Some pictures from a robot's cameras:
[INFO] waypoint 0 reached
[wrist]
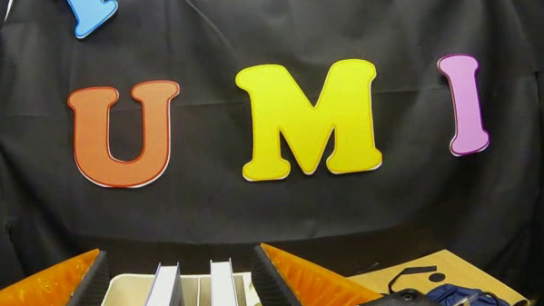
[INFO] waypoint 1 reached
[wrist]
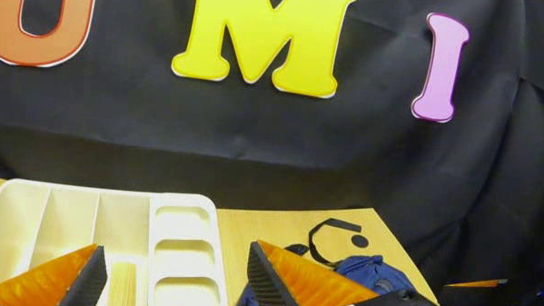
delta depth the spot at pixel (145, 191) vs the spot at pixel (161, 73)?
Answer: 14.6 cm
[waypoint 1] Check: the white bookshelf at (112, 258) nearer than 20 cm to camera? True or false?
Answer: false
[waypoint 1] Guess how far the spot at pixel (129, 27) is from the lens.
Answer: 40.4 cm
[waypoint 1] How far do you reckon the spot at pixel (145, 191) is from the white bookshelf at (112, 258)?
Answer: 21.5 cm
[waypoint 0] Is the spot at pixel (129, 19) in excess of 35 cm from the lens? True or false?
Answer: true
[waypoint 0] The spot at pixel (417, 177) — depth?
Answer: 66.4 cm
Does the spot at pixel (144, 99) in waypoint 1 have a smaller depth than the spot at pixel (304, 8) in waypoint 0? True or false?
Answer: true
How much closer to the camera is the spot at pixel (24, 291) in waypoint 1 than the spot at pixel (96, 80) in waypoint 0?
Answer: 47.9 cm
